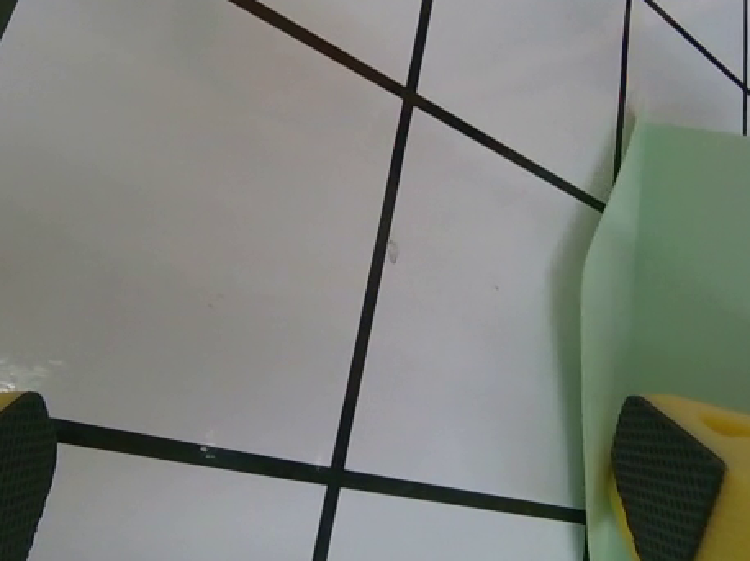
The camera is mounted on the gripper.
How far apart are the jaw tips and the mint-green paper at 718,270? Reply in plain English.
The gap from the gripper tips to the mint-green paper at 718,270 is around 7 inches.

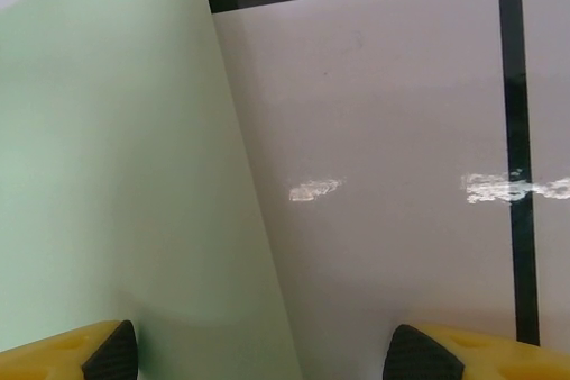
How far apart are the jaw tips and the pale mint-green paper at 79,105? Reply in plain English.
The gap from the gripper tips to the pale mint-green paper at 79,105 is around 3 inches.

